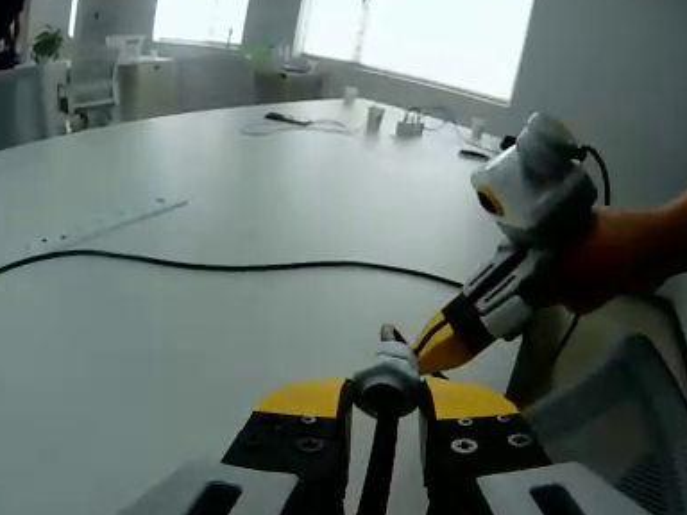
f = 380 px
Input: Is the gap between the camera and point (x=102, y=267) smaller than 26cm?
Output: No
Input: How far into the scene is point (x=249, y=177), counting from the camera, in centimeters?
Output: 78.3cm
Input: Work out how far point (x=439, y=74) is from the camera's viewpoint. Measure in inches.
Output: 94.7in
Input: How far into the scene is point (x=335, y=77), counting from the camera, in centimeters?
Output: 278.5cm
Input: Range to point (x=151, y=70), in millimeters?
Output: 2945mm
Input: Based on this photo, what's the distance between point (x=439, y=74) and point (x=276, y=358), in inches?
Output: 101.2in
